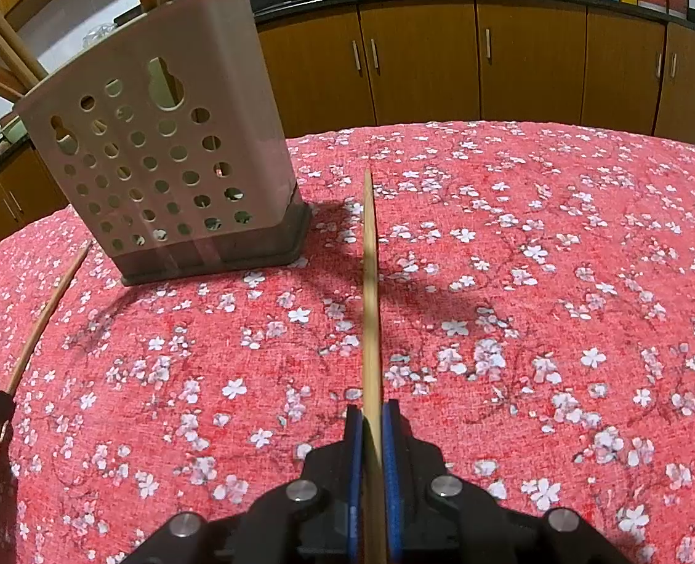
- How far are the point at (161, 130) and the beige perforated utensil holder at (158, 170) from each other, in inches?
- That's roughly 0.9 inches.
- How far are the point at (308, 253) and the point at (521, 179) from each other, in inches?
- That's roughly 5.7 inches.
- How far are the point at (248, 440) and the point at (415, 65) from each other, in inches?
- That's roughly 50.7 inches.
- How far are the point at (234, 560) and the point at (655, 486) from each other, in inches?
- That's roughly 5.1 inches.
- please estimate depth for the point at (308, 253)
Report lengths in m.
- I'd say 0.202 metres.
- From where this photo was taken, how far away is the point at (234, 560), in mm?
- Depth: 52 millimetres.
